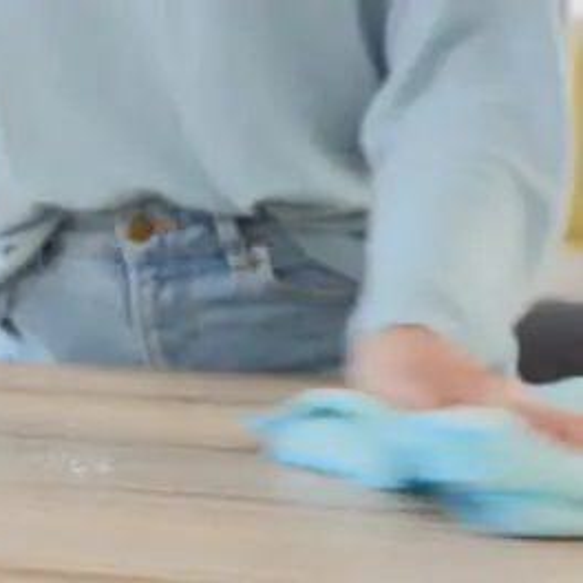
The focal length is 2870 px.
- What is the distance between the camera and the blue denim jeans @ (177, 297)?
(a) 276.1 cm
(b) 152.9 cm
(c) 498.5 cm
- a
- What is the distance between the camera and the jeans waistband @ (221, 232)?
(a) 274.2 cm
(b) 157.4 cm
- a
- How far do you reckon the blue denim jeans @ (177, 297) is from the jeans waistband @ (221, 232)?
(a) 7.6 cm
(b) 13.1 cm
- a
